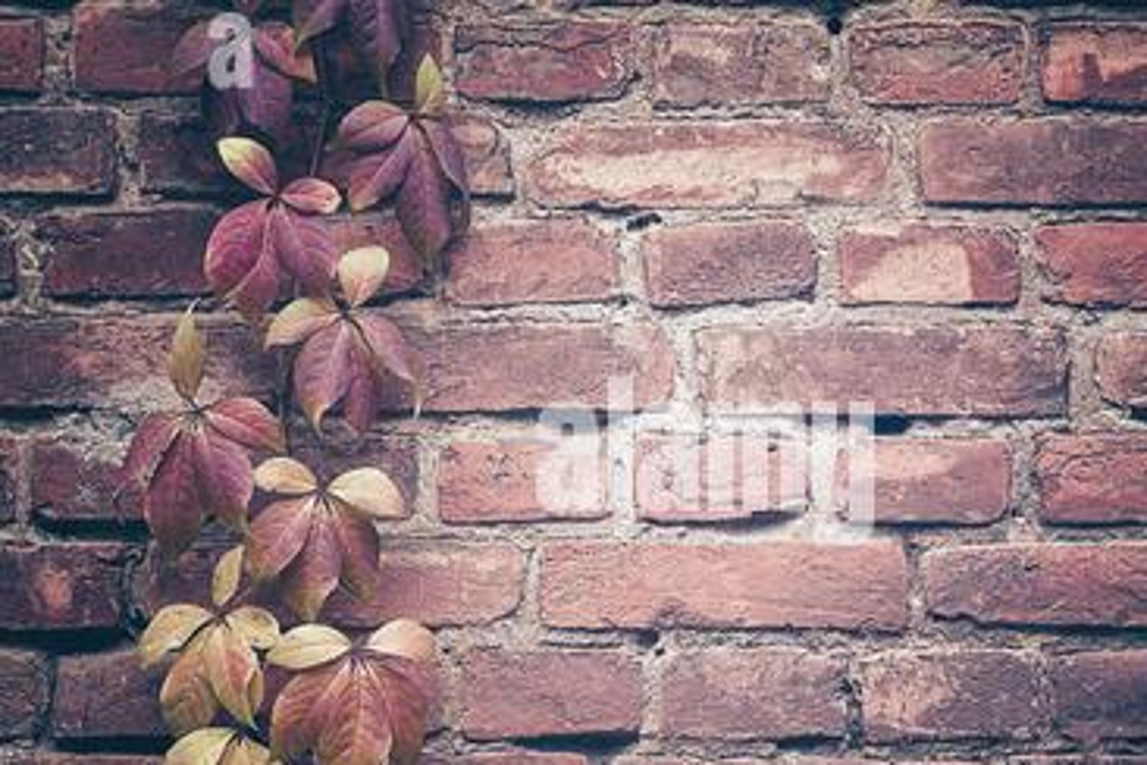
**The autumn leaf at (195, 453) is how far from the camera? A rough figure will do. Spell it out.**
Forty-four inches

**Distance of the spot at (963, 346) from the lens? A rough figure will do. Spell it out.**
Forty-seven inches

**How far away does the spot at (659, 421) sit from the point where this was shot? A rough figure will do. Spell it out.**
Forty-seven inches

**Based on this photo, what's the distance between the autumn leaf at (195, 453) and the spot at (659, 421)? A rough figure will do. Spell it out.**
Twelve inches

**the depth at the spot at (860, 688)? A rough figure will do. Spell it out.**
Forty-seven inches

